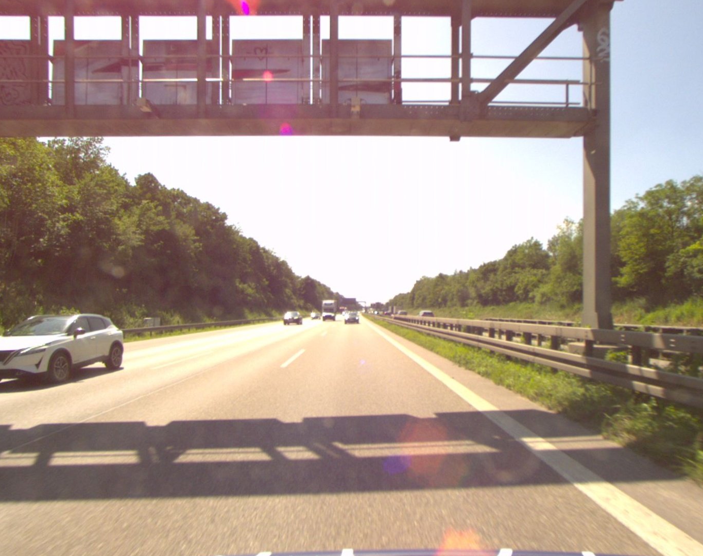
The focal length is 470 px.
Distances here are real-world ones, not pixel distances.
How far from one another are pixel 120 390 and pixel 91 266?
36693mm

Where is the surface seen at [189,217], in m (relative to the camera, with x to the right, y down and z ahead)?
(-23.08, -8.27, 67.16)

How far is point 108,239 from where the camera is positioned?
1666 inches

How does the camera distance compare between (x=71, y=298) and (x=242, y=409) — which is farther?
(x=71, y=298)

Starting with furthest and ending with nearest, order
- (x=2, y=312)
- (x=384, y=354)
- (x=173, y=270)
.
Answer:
(x=173, y=270), (x=2, y=312), (x=384, y=354)

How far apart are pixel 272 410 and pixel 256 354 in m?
10.9

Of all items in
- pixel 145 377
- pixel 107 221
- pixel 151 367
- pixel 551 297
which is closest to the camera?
pixel 145 377

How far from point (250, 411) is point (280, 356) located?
976 centimetres

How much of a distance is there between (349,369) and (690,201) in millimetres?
46783

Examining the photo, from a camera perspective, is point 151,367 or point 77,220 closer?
point 151,367

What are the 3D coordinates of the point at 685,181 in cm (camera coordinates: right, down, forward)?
(3193, -901, 4616)

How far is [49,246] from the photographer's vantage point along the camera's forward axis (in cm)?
3475

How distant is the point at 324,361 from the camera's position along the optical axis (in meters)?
15.0

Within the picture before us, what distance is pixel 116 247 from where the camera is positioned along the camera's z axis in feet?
140

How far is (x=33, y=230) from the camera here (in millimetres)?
36140

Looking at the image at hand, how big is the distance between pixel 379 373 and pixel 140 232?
140ft

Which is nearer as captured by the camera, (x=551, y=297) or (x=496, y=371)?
(x=496, y=371)

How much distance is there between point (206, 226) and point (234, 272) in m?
8.96

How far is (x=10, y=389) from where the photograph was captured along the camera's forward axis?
10.7 metres

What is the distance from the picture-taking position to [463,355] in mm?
13539

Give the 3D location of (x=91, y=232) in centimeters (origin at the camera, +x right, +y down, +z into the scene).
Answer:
(-2217, -368, 4007)

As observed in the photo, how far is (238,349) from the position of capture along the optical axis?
21.2 meters

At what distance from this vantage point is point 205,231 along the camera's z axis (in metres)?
68.4
